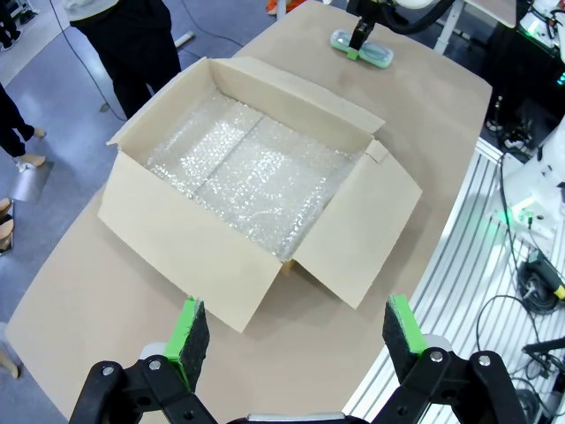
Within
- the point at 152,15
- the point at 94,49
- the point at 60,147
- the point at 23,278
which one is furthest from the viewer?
the point at 94,49

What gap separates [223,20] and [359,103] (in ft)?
6.856

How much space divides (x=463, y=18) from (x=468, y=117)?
2667 millimetres

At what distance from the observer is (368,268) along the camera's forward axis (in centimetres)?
46.0

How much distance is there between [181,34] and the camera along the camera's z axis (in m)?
2.104

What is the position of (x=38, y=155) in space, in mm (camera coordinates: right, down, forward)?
(-1691, -430, 1734)

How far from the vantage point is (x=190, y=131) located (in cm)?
60.8

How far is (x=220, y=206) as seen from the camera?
0.546m

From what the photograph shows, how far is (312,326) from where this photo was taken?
1.582ft

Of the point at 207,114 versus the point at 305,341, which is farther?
the point at 207,114

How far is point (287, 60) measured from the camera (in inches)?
27.71

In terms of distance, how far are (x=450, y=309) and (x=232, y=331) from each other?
478 mm

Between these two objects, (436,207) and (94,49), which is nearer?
(436,207)

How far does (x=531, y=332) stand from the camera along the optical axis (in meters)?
0.595

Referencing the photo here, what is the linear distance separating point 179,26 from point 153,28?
1.597 metres

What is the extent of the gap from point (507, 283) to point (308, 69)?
71.2cm

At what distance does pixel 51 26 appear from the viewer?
2203mm

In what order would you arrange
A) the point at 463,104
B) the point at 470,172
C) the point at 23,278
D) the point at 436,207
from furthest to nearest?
the point at 23,278 → the point at 470,172 → the point at 463,104 → the point at 436,207

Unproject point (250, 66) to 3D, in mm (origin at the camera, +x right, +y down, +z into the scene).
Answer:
(-65, -302, 593)

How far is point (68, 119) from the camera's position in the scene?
1.844 m

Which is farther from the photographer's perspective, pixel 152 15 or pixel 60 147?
pixel 60 147

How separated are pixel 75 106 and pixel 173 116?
1921mm

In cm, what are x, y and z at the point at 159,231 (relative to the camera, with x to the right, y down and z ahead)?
(-19.2, 2.3, 47.3)
